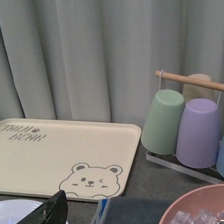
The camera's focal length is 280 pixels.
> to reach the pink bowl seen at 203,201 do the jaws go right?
Yes.
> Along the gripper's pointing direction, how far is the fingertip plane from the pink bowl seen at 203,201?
Roughly 0.209 metres.
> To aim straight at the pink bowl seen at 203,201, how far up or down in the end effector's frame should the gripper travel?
Down by 0.199 metres.
